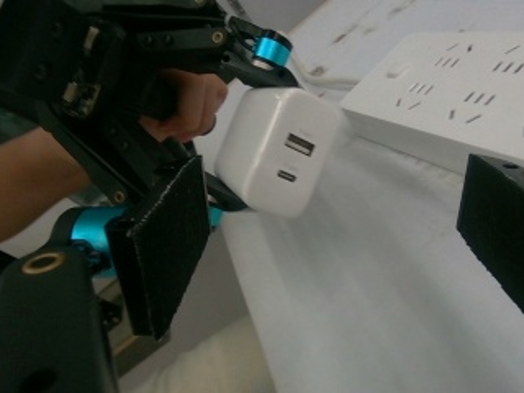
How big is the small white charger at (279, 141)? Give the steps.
Actual size ≈ 4.7 cm
Opposite edges: (249, 205), (303, 91)
Size in pixels = √((303 - 249)² + (205 - 91)²) = 126 px
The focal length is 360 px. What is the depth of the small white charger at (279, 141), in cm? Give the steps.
Depth = focal length × actual size / size in pixels = 360 × 4.7 / 126 = 13.4 cm
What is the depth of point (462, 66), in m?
0.217
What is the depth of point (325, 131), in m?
0.137
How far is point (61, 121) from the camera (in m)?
0.167
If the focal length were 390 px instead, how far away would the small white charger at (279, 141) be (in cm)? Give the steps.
Depth = focal length × actual size / size in pixels = 390 × 4.7 / 126 = 14.5 cm
